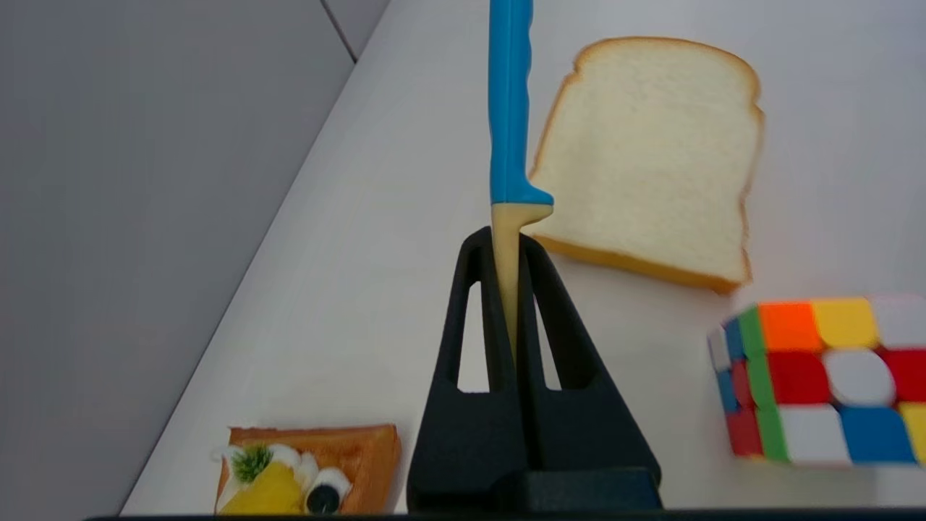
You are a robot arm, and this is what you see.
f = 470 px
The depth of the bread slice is 0.232 m.
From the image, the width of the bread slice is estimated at 0.102 m.
